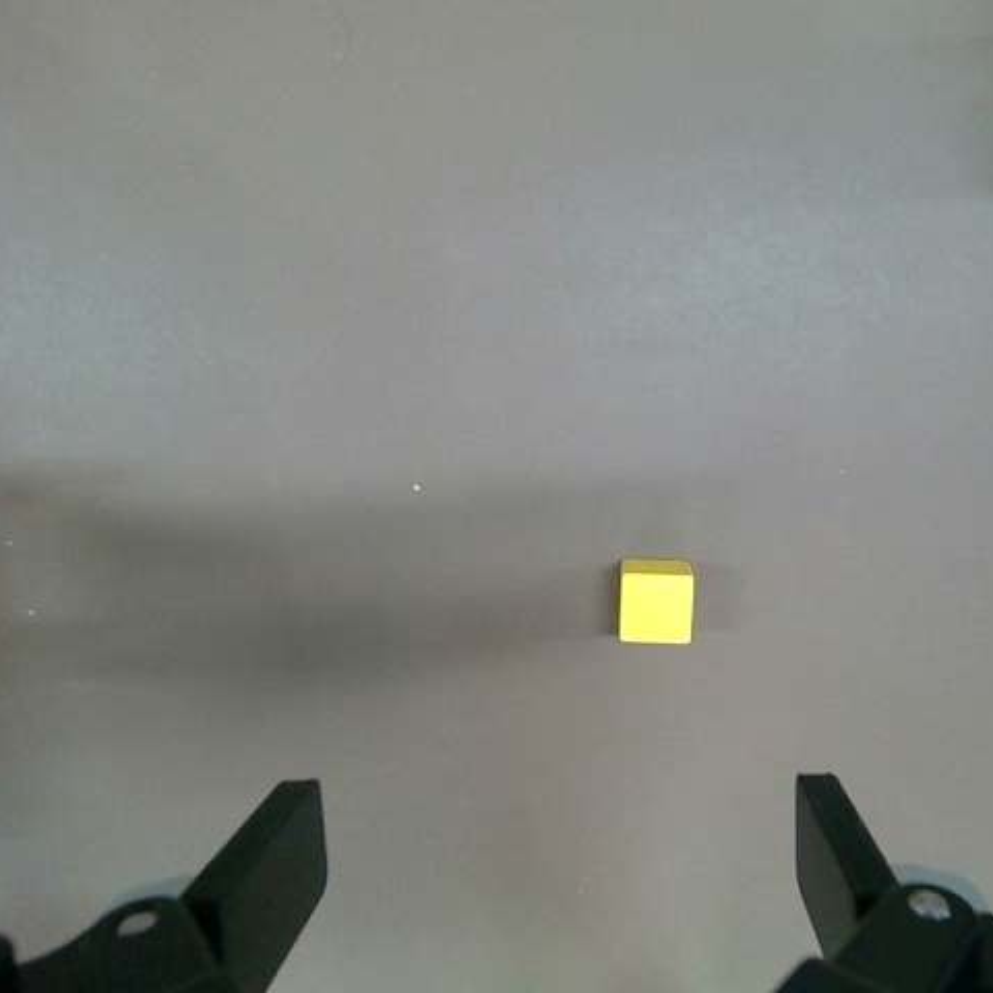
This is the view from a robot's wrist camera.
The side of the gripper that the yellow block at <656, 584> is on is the right.
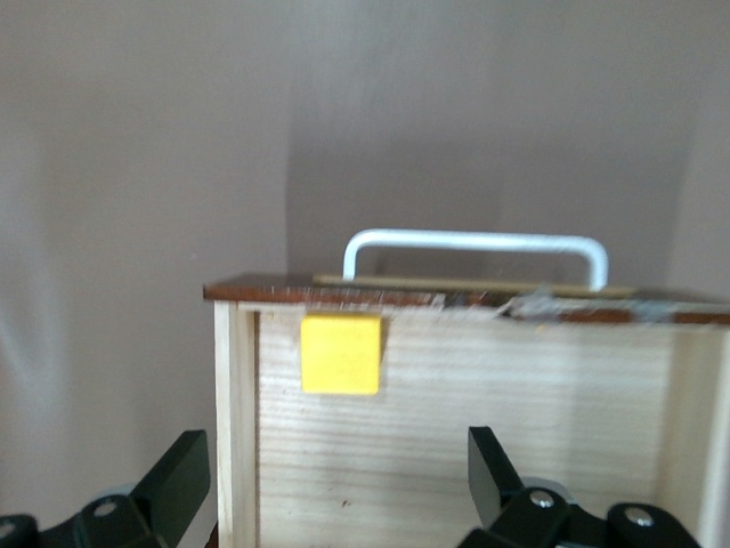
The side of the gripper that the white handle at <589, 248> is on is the right.
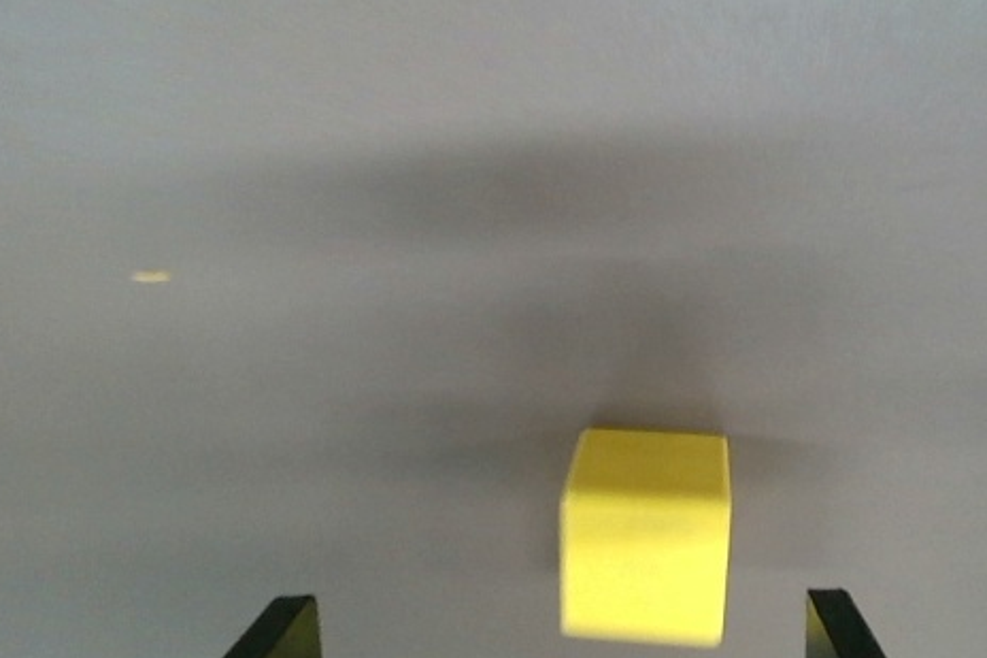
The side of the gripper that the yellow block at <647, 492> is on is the right.
